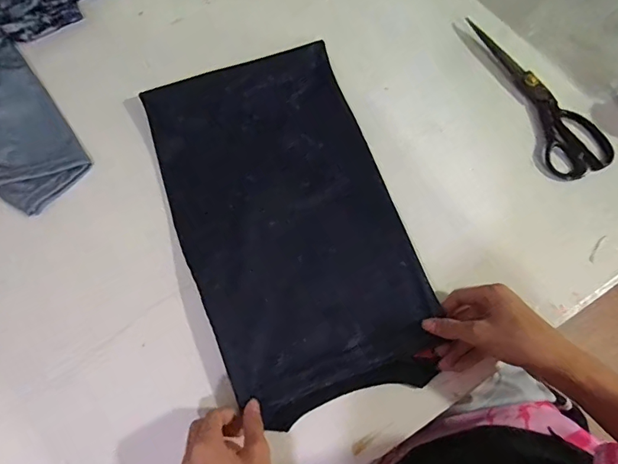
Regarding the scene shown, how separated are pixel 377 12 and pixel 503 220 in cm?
31.0

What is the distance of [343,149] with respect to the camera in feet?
1.744

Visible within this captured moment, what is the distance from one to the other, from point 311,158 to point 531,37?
1.084 feet

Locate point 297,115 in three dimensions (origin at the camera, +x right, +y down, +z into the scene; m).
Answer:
(-0.014, -0.139, 0.544)

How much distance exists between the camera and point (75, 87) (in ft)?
1.840

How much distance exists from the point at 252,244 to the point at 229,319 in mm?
87

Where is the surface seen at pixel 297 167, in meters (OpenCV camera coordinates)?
(-0.013, -0.076, 0.531)

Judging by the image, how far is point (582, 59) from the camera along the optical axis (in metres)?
0.573

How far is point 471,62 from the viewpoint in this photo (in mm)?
575

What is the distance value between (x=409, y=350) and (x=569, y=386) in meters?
0.143

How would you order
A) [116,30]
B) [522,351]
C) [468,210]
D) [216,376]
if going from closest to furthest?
[522,351]
[216,376]
[468,210]
[116,30]

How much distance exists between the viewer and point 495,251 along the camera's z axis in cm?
50.8

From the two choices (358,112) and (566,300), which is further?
(358,112)

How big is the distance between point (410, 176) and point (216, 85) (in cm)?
25.5

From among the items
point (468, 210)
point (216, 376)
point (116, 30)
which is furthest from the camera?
point (116, 30)

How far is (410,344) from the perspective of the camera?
46.6cm

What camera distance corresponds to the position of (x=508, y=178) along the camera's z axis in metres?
0.531

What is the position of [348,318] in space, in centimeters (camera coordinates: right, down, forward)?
(4.1, 9.2, 48.3)

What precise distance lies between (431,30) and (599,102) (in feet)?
0.731

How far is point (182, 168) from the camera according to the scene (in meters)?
0.526

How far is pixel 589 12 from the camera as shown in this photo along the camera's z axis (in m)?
0.592

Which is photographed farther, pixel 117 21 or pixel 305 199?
pixel 117 21

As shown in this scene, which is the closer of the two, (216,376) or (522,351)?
(522,351)
